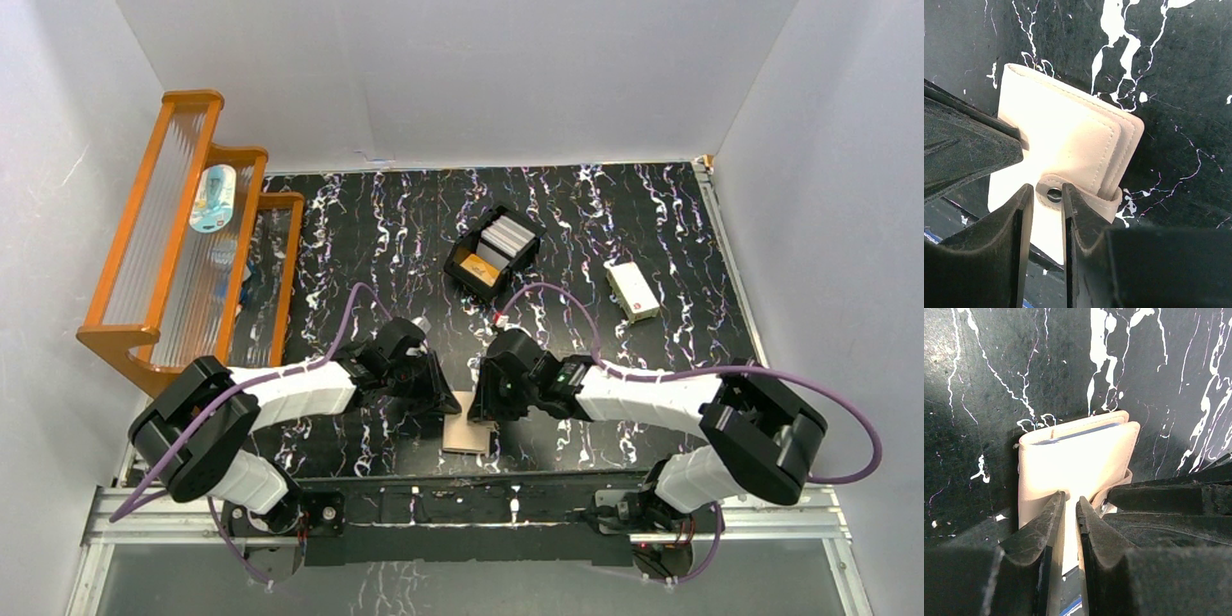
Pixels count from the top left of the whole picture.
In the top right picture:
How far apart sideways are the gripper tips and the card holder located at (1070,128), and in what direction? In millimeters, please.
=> Right by 13 mm.
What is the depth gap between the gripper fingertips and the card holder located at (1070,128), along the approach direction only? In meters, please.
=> 0.017 m.
